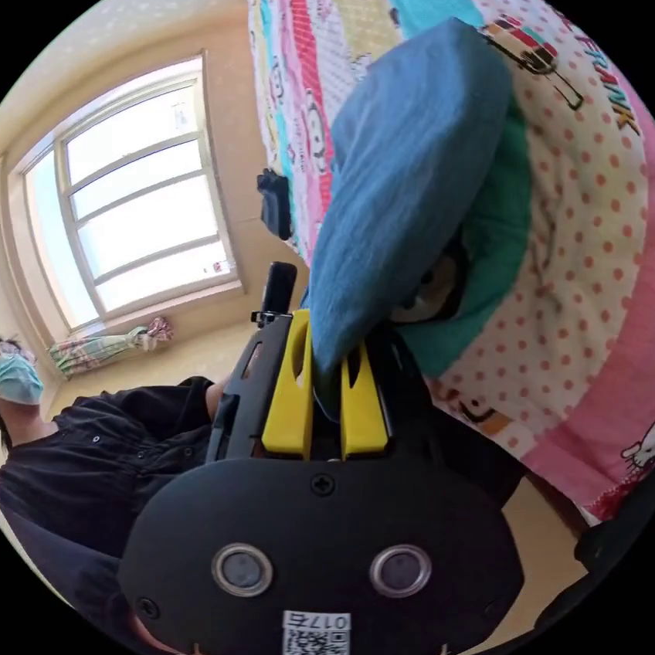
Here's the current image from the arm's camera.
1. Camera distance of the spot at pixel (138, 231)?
approx. 1.18 m
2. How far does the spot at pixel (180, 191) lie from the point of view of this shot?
approx. 1.16 m
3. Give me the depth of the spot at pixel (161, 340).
approx. 1.42 m
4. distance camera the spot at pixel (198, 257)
approx. 1.49 m
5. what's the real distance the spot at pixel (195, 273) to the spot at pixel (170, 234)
approx. 0.38 m
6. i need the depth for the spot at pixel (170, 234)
approx. 1.31 m
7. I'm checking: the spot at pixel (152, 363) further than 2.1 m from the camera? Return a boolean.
false
